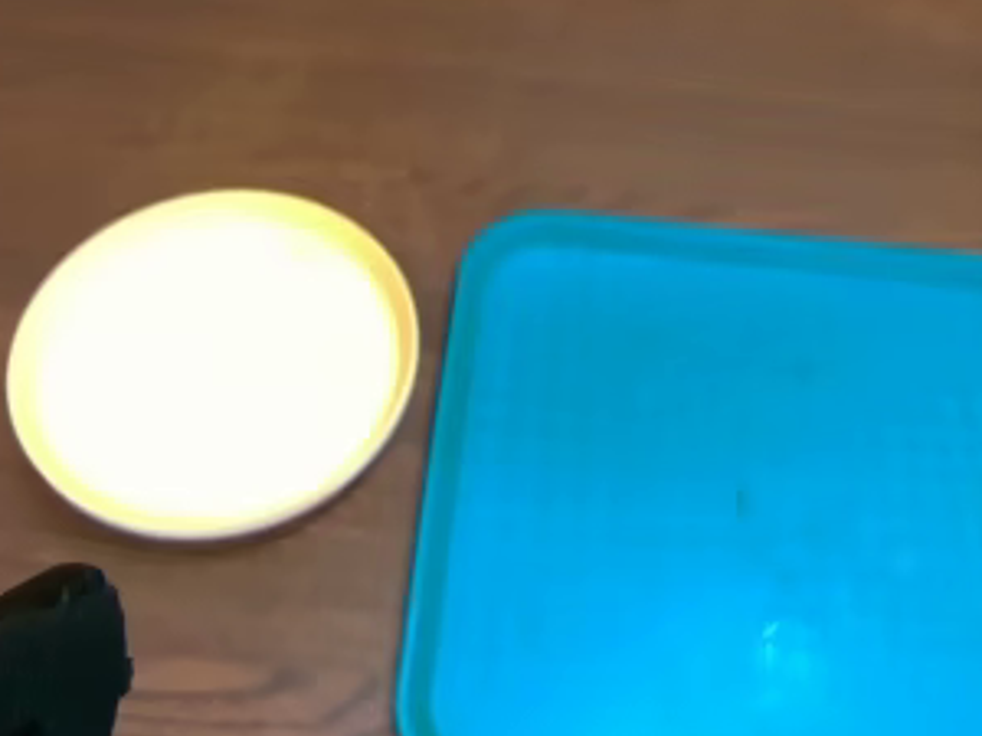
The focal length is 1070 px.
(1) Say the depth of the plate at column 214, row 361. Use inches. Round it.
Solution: About 21 in.
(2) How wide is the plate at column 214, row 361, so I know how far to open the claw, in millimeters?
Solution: 183 mm, roughly.
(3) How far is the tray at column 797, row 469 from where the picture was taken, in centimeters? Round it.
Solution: Roughly 53 cm.
